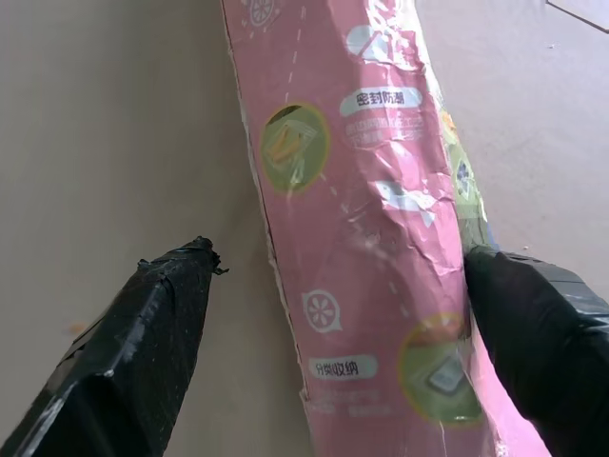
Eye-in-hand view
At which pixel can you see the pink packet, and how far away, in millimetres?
(366, 220), 83 mm
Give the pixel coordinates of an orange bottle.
not in view
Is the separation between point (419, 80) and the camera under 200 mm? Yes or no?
yes
